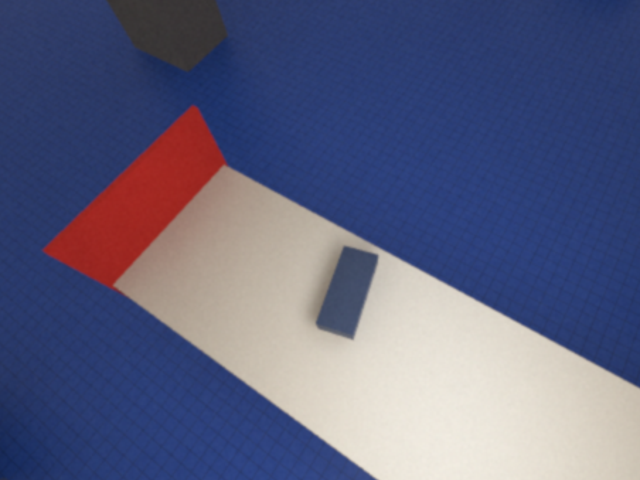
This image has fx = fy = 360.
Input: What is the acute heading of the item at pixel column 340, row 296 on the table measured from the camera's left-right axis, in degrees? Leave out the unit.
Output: 70
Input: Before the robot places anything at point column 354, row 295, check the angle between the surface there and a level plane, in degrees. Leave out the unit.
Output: 0
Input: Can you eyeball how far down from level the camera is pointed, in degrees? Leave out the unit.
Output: 61
